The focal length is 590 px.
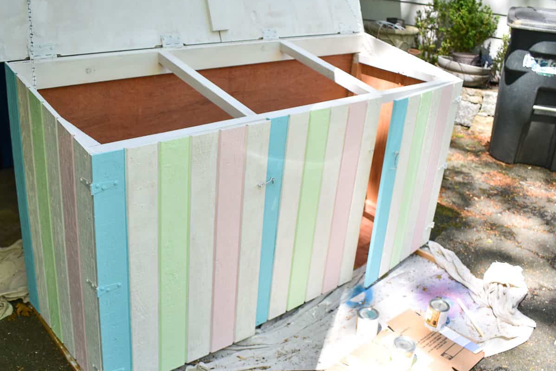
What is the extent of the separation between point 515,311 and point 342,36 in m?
2.00

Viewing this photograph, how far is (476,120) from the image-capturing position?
20.8 feet

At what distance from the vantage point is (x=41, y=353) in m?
2.75

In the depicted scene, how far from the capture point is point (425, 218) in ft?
12.4

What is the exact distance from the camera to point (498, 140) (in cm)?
545

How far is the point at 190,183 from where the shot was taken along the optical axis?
231 centimetres

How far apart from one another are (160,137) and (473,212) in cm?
304

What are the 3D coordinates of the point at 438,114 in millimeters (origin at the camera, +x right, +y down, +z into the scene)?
(915, -402, 3381)

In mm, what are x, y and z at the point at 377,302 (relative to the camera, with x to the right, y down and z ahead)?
(569, 669, 3354)

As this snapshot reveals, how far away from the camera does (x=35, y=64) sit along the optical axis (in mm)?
2558

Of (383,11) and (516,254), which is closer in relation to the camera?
(516,254)

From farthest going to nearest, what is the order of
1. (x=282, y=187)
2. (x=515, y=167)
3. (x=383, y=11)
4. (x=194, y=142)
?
1. (x=383, y=11)
2. (x=515, y=167)
3. (x=282, y=187)
4. (x=194, y=142)

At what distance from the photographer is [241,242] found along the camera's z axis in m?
2.64

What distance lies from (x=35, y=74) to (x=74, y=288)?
37.4 inches

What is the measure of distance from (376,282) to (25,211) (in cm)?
200

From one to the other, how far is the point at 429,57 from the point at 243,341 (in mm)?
5320

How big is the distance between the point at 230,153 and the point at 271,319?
3.56 feet

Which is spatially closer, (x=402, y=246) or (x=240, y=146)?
(x=240, y=146)

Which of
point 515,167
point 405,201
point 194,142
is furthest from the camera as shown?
point 515,167

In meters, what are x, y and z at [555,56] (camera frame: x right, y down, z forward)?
(2.30, -1.06, 4.95)

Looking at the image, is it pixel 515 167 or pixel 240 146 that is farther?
pixel 515 167

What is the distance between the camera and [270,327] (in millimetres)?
3026

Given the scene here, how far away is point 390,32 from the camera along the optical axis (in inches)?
271
